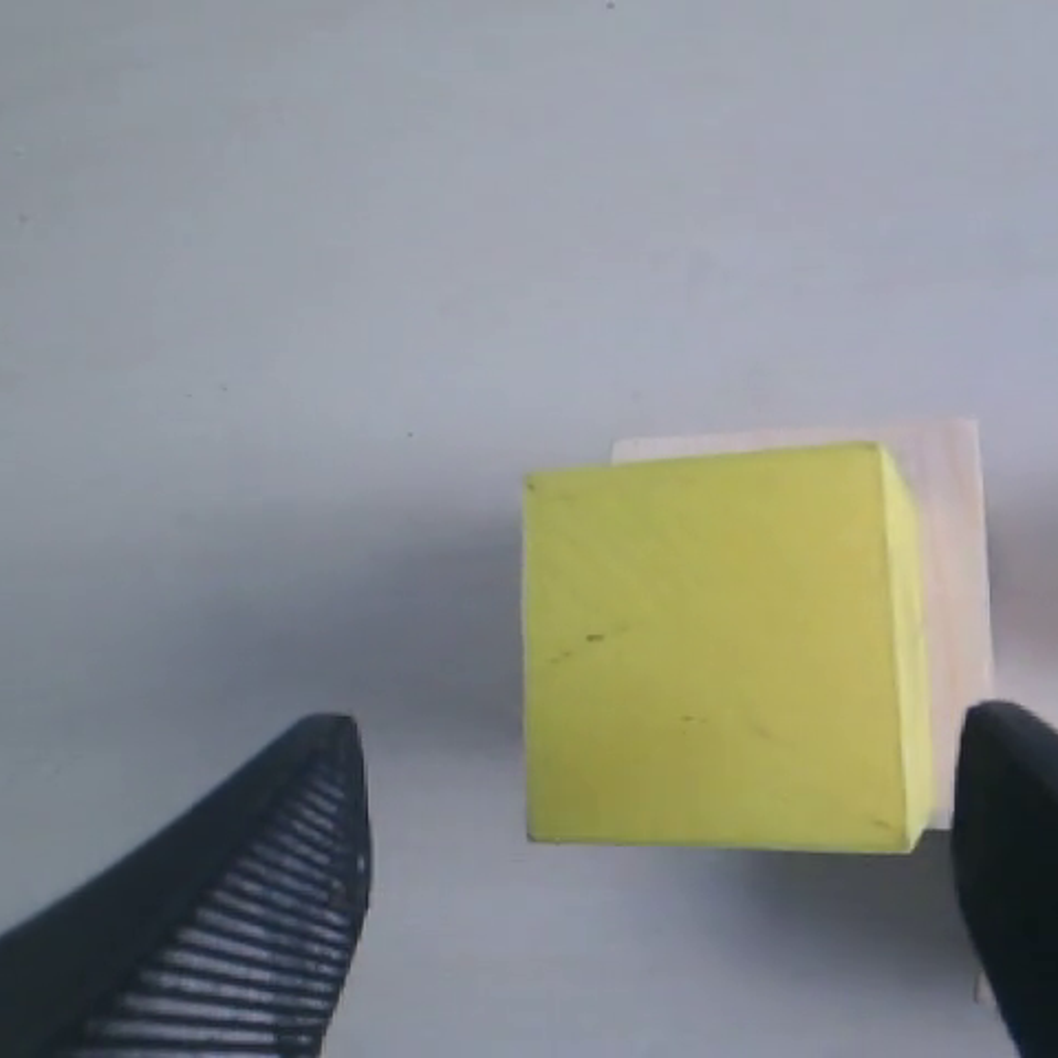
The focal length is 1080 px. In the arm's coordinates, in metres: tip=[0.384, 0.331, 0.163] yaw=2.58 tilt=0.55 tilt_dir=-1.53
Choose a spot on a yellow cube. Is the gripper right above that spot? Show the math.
Yellow cube: at (726, 611)
Going straight down, the gripper lands at: (749, 736)
Gap right in the picture ≈ -0.004 m
Gap up in the picture ≈ 0.019 m
Picture right, in the arm's axes = (cos(yaw), sin(yaw)) = (cos(2.58), sin(2.58)) = (-0.846, 0.533)
Picture up, in the arm's axes = (-sin(yaw), cos(yaw)) = (-0.533, -0.846)
Move = gap right · picture right + gap up · picture up = -0.004 · (-0.846, 0.533) + 0.019 · (-0.533, -0.846) = (-0.007, -0.018) m
New position = tip + move = (0.384, 0.331) + (-0.007, -0.018) = (0.377, 0.313) m
Length of the move = √((-0.007)² + (-0.018)²) = 0.019 m
Lined up (within 0.02 m)? 0.019 < 0.02, so yes
